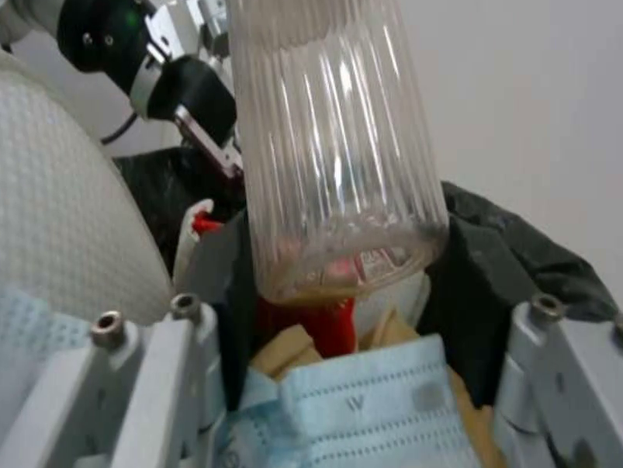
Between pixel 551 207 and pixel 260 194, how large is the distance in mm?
340

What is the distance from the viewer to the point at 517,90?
0.368 metres

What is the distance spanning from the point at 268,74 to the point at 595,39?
34.4 centimetres

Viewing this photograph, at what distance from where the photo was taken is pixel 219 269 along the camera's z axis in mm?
94

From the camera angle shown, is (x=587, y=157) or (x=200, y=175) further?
(x=587, y=157)

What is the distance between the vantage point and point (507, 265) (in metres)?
0.094

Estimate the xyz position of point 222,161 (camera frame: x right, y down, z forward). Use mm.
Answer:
(-60, -36, 252)

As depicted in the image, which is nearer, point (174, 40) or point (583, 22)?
point (174, 40)

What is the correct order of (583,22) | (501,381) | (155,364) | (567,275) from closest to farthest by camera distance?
1. (155,364)
2. (501,381)
3. (567,275)
4. (583,22)

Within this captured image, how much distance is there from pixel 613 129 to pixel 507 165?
86mm

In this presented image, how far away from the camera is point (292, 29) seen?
4.17 inches

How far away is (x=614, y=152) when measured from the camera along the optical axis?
0.315m

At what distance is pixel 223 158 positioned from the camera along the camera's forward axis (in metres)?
0.251

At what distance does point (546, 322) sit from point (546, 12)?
0.358 m

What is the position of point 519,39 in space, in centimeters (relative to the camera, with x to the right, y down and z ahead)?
(20.0, -14.1, 36.5)

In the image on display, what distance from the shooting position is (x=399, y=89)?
10.5 centimetres

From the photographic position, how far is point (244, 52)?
0.110 m
